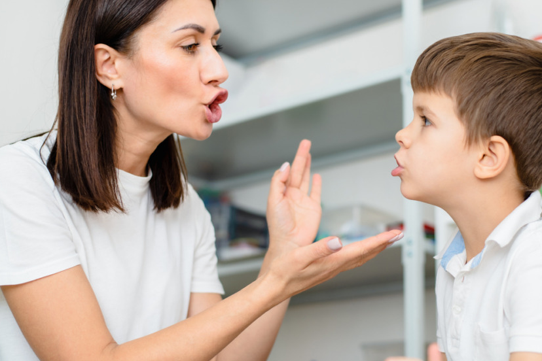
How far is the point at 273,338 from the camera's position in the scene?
44.2 inches

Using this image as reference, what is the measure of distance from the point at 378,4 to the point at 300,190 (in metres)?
1.17

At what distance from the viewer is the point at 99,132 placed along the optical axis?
1.12 m

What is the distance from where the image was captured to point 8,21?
6.91 feet

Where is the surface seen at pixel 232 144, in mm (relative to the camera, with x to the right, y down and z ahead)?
(-132, -122, 2154)

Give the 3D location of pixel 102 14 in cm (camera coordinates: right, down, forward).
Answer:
(-30, -29, 111)

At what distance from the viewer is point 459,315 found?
912mm

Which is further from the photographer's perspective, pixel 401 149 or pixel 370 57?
pixel 370 57

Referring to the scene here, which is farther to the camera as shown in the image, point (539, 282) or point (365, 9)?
point (365, 9)

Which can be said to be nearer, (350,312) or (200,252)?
(200,252)

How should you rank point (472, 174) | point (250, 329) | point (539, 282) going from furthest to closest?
1. point (250, 329)
2. point (472, 174)
3. point (539, 282)

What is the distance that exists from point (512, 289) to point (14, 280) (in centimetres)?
69

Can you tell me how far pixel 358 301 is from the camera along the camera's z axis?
2.06m

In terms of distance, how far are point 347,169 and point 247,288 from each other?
1.34 meters

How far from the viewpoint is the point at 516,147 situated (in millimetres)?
938

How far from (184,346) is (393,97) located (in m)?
1.04

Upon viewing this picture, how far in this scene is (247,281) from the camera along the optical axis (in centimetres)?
212

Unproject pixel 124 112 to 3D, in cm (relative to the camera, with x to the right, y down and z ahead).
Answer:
(-27, -13, 117)

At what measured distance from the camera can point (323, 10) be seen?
211 centimetres

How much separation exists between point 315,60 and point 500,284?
61.4 inches

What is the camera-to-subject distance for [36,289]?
36.7 inches

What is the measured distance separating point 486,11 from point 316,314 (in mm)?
1131

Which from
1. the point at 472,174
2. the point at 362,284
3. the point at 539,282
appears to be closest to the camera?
the point at 539,282
